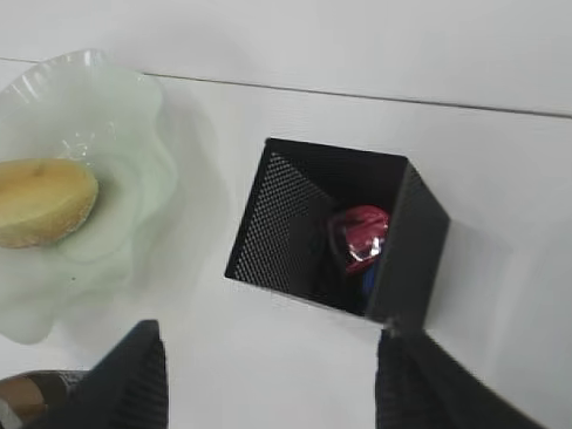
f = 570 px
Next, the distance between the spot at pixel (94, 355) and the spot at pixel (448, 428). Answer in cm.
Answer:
38.1
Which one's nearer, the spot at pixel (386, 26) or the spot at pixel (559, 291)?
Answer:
spot at pixel (559, 291)
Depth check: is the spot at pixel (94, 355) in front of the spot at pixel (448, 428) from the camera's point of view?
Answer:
No
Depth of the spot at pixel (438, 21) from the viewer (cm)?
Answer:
37.0
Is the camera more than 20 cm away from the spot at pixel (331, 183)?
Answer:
Yes
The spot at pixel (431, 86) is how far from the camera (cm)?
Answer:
36.1
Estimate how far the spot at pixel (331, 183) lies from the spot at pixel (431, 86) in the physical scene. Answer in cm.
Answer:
10.2
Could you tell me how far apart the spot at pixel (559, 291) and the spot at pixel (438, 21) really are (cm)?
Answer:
18.1
